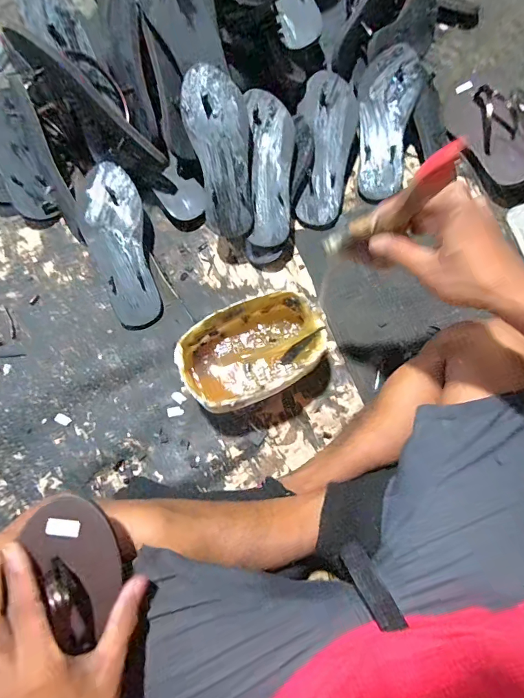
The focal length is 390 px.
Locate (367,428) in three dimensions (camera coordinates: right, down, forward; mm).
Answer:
(134, 101, 498)

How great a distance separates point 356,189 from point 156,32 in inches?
14.48

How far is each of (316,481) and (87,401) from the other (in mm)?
353

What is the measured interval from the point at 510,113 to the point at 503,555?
62.5cm

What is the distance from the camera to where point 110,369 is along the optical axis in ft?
1.958

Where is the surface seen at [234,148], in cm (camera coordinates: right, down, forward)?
(-3.9, -28.8, 56.2)

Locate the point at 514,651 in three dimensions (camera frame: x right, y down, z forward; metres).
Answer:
(0.186, 0.223, 0.288)

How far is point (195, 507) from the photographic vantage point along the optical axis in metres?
0.441

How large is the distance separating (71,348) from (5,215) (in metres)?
0.279

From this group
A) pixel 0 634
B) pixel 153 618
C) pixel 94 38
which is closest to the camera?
pixel 0 634

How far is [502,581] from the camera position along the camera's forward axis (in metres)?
0.393

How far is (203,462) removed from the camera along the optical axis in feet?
1.851

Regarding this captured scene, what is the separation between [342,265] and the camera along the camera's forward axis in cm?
60.9

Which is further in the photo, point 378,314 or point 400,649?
point 378,314

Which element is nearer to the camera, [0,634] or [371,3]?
[0,634]

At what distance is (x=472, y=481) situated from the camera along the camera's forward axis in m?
0.420

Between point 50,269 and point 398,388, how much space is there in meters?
0.573

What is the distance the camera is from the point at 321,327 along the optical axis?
0.517 meters

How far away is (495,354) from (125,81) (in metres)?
0.628

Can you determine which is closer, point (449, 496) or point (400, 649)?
point (400, 649)

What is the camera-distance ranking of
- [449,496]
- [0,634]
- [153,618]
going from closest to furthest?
[0,634], [153,618], [449,496]

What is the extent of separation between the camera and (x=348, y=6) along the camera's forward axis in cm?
63.8

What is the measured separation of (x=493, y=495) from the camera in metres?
0.410
